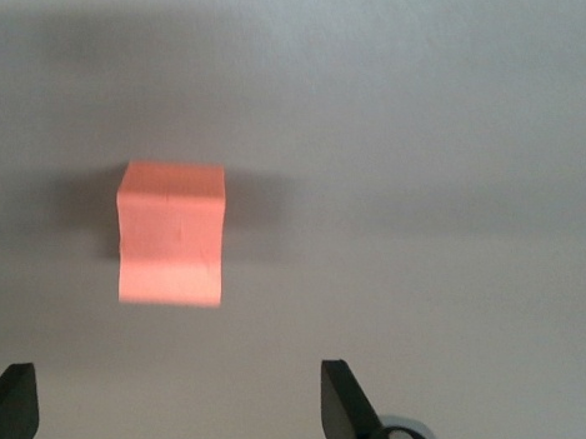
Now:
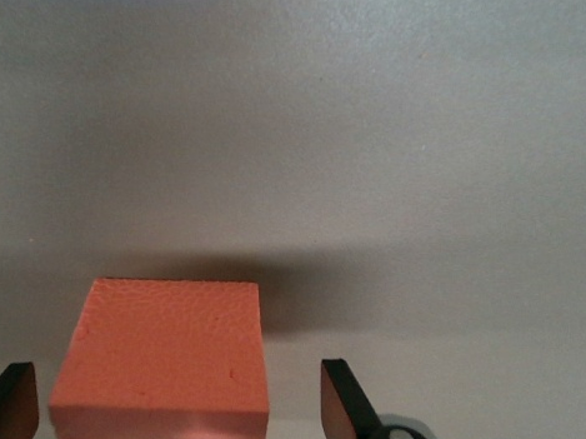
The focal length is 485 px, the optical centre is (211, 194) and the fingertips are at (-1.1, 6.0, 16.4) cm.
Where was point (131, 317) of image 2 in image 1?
[155, 174]
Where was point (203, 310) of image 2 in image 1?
[191, 177]
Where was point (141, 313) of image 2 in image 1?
[160, 174]
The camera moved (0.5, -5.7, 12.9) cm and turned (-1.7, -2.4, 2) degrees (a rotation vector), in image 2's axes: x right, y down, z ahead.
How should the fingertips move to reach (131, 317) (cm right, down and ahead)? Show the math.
Same point in image 1: (155, 174)
Lens distortion: small
Without the rotation = (155, 174) rotated by (1.7, 2.4, -2) degrees = (175, 161)
Disparity in y = 161 - 317 = -156 px
Pixels from centre = 161 - 194 = -33 px
Depth = (focal length * move down - pixels from centre * move ahead) / disparity = (485 * (-5.7) - (-33) * 12.9) / (-156) = (-2764.5 - (-425.7)) / (-156) = -2338.8 / (-156) = 15.0 cm
Right of the camera = (x - centre x) * depth / focal length = (131 - 211) * 15.0 / 485 = -2.5 cm
Down from the camera = (y - centre y) * depth / focal length = (317 - 194) * 15.0 / 485 = 3.8 cm
From the fingertips = (right, down, depth) - fingertips = (-2.5, 3.8, 15.0) - (-1.1, 6.0, 16.4) = (-1.4, -2.2, -1.4) cm
Between the fingers? no
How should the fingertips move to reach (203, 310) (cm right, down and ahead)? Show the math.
Same point in image 1: (191, 177)
Lens distortion: small
Without the rotation = (191, 177) rotated by (1.7, 2.4, -2) degrees = (210, 163)
Disparity in y = 163 - 310 = -147 px
Pixels from centre = 163 - 194 = -31 px
Depth = (focal length * move down - pixels from centre * move ahead) / disparity = (485 * (-5.7) - (-31) * 12.9) / (-147) = (-2764.5 - (-399.9)) / (-147) = -2364.6 / (-147) = 16.1 cm
Right of the camera = (x - centre x) * depth / focal length = (203 - 211) * 16.1 / 485 = -0.3 cm
Down from the camera = (y - centre y) * depth / focal length = (310 - 194) * 16.1 / 485 = 3.9 cm
From the fingertips = (right, down, depth) - fingertips = (-0.3, 3.9, 16.1) - (-1.1, 6.0, 16.4) = (0.8, -2.1, -0.3) cm
Between the fingers? no
